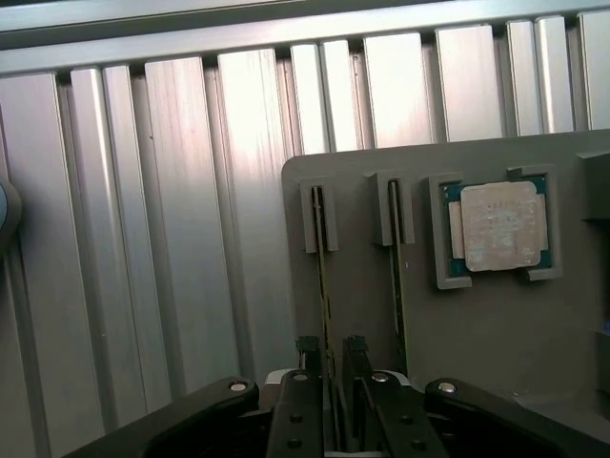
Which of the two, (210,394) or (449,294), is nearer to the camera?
(210,394)

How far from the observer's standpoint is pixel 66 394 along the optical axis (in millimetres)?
207

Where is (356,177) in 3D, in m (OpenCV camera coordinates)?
(0.028, -0.029, 0.199)

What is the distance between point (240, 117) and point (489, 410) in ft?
0.577

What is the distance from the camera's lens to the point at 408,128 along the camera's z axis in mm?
205

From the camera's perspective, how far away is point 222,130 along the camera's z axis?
0.208m

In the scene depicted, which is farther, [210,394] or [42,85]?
[42,85]

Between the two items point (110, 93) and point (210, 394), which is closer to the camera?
point (210, 394)

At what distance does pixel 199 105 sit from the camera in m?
0.205

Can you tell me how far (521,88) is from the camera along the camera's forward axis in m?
0.205

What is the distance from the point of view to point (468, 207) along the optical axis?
0.607 ft

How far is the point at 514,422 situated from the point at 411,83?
0.576ft

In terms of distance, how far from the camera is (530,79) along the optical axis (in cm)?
20.5

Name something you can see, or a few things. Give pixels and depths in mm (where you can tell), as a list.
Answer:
- ribbed table (191, 239): 206 mm
- holder tray (495, 333): 201 mm
- ram (326, 278)
- processor chip (497, 225): 185 mm

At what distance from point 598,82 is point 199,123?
22.1cm

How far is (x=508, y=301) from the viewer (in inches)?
7.87

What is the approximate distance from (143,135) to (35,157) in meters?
0.059

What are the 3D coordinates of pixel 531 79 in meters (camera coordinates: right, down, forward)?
(0.126, -0.085, 0.205)
